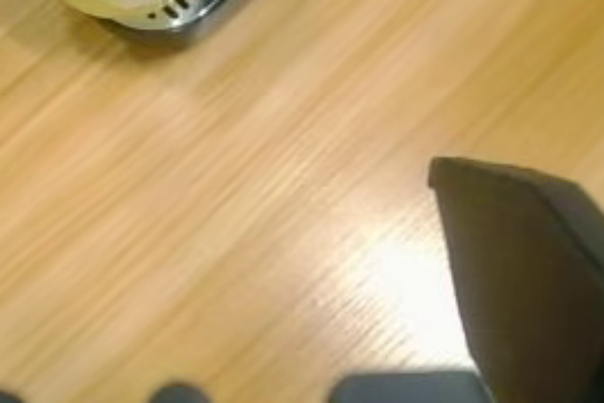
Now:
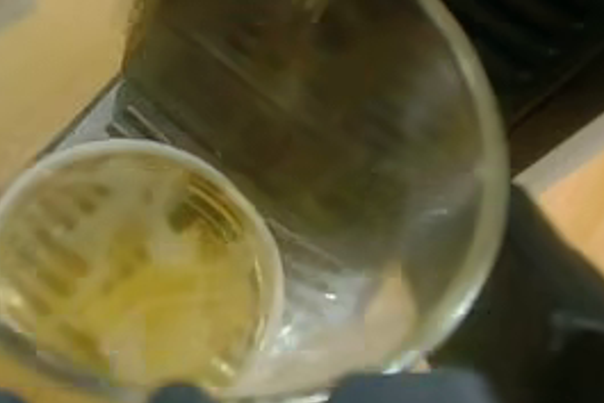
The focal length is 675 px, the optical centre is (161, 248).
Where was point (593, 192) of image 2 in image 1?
out of view
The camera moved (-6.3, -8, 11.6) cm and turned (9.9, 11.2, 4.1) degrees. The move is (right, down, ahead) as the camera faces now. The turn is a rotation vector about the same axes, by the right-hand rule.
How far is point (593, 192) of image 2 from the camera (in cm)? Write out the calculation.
In image 1: out of view, so can't triangulate
Estimated depth: about 21.7 cm
